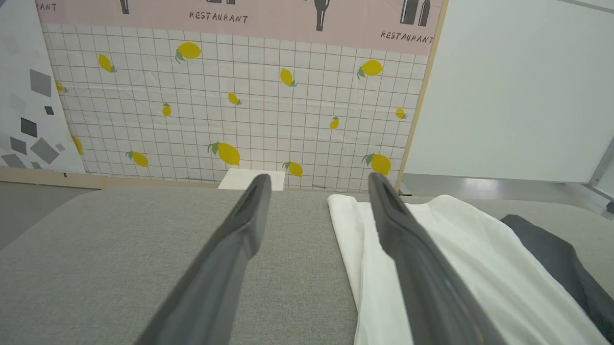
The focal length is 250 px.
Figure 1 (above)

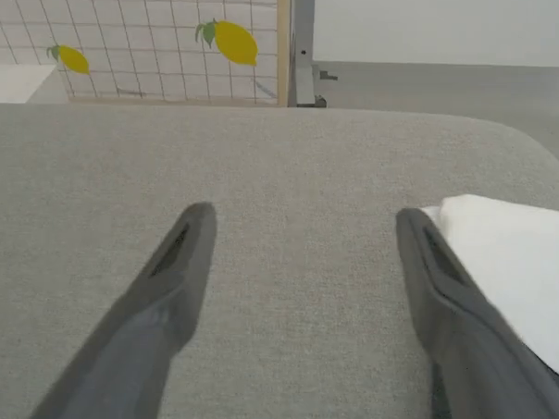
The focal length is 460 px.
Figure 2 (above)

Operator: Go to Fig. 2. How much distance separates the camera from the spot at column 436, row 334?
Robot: It's roughly 3.3 inches from the lens.
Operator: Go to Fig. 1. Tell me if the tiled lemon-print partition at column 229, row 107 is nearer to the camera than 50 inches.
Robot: Yes
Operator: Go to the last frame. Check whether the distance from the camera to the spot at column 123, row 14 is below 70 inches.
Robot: Yes
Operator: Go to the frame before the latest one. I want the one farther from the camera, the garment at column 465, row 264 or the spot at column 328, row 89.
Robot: The spot at column 328, row 89.
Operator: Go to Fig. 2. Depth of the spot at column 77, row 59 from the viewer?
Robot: 36.4 inches or so.
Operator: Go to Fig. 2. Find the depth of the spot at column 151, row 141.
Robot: About 15.3 inches.
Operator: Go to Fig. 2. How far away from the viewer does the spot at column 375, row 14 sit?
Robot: The spot at column 375, row 14 sits about 38.8 inches away.
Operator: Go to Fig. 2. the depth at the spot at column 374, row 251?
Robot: The spot at column 374, row 251 sits about 11.8 inches away.
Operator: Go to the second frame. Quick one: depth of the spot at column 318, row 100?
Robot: About 39.5 inches from the camera.
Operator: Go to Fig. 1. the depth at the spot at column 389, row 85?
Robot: Estimated at 34.0 inches.
